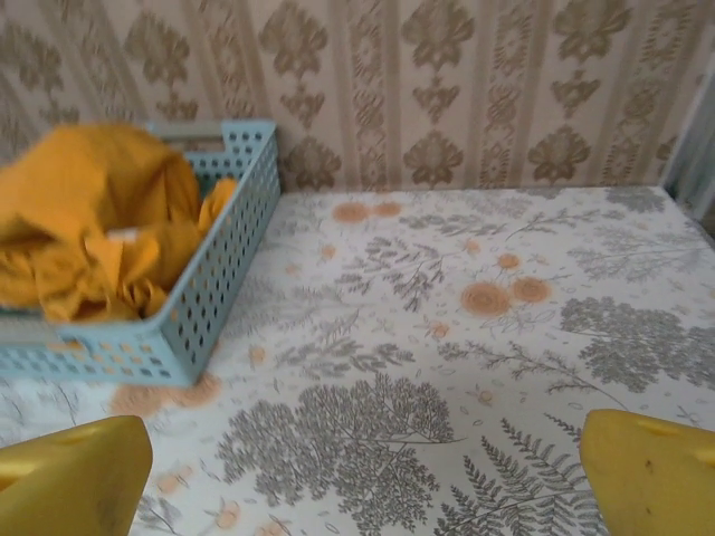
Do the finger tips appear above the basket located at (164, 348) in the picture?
No

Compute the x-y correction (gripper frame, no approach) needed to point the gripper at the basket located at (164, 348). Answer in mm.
127mm left and 95mm down

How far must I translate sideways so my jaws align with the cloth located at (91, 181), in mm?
185mm left

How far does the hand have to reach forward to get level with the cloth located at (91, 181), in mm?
About 227mm

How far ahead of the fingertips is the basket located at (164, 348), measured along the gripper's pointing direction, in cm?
About 16.4cm

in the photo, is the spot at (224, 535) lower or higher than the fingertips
Lower

